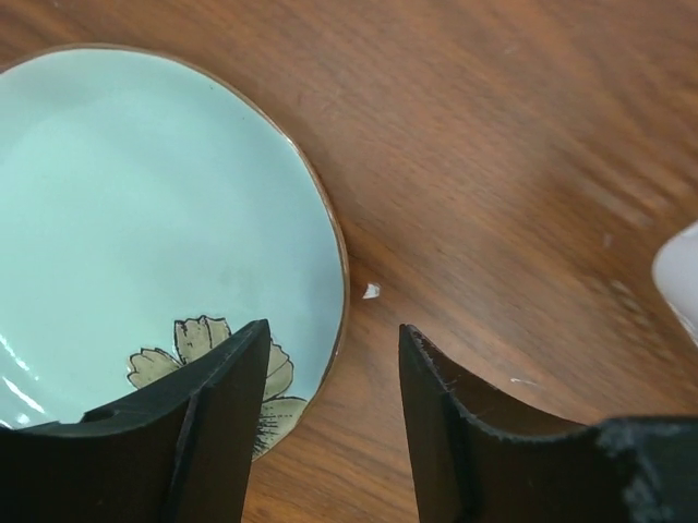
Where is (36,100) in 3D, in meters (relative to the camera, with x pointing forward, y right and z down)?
(0.176, -0.134, -0.069)

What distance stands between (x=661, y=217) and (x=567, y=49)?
8.4cm

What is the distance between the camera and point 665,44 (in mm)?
175

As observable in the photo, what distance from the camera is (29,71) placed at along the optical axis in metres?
0.17

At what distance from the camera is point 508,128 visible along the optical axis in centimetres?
18.4

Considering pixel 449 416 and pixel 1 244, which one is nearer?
pixel 449 416

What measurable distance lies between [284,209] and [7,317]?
14.9 cm

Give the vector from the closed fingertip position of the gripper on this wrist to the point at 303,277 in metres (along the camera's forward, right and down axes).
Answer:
(0.037, -0.015, -0.019)

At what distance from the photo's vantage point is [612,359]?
0.655 ft

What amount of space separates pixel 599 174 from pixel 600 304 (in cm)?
5.9

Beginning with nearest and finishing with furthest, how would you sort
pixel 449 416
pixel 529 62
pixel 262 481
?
pixel 449 416 < pixel 529 62 < pixel 262 481

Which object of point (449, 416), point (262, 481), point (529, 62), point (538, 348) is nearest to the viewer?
point (449, 416)

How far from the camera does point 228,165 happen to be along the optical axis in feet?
0.59

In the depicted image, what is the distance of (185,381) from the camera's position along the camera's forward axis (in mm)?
92

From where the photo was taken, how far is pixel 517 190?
0.19m

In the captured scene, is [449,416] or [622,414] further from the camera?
[622,414]

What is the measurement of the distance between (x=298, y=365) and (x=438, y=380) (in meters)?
0.11

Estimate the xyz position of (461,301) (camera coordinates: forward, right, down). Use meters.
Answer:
(0.199, 0.050, 0.017)

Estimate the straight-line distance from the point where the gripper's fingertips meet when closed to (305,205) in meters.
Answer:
0.06

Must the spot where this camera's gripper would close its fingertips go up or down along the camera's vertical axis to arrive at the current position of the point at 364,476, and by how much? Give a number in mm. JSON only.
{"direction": "down", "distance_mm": 85}

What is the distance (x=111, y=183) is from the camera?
7.50 inches

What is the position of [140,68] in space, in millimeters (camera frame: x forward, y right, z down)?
(168, -86, -79)

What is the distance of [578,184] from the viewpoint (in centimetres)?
18.7

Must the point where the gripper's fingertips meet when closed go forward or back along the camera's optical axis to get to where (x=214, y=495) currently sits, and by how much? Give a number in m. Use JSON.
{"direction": "back", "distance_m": 0.060}

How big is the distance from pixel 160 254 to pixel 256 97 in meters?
0.08

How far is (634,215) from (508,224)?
5.5 cm

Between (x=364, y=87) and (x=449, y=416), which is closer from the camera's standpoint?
(x=449, y=416)
